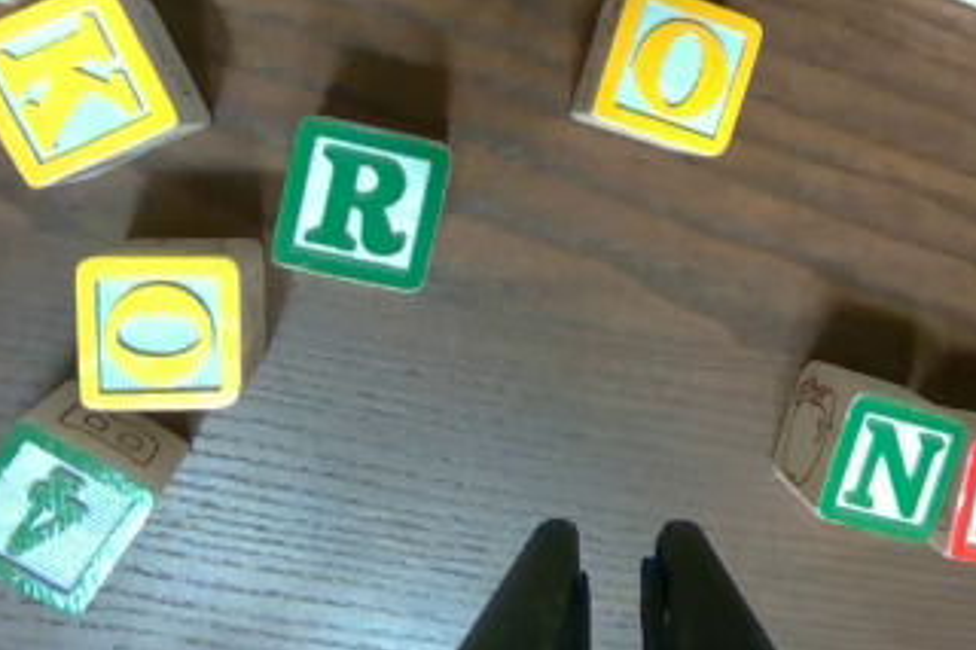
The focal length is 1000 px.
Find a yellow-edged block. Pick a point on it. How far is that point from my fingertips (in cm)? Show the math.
Where the fingertips would meet: at (598, 578), depth ≈ 9.5 cm
Yellow-edged block: at (74, 71), depth ≈ 18.1 cm
Ahead = object depth - fingertip depth = 18.1 - 9.5 = 8.6 cm
Right of the fingertips ≈ -9.7 cm
Down from the fingertips ≈ -6.2 cm
Distance = √(ahead² + right² + down²) = √(8.6² + (-9.7)² + (-6.2)²) = 14.4 cm
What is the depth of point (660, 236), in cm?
23.7
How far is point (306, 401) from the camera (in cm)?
22.6
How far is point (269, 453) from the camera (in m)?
0.226
